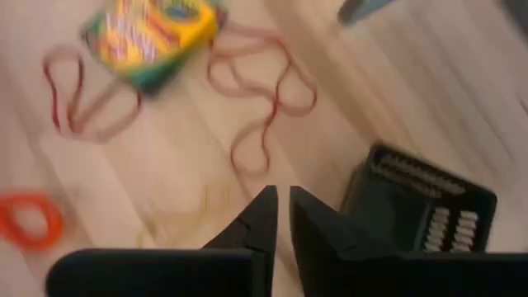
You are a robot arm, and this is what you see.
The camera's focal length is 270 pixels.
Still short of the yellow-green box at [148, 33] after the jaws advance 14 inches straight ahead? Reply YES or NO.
NO
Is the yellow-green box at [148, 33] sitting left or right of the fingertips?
left
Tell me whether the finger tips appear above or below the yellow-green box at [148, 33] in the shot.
below
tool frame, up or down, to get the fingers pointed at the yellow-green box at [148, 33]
up
